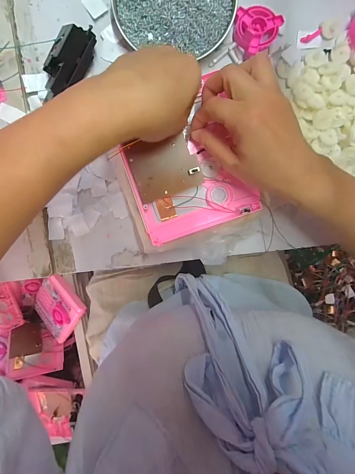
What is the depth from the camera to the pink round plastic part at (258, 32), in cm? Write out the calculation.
Edges: (249, 6), (248, 58)
Actual size across the line of sight: about 6.0 cm
Apparent size = sqrt((249 - 248)^2 + (58 - 6)^2) = 52 px
Focal length: about 260 px
Distance from the camera = focal length * actual size / apparent size = 260 * 6.0 / 52 = 30.0 cm
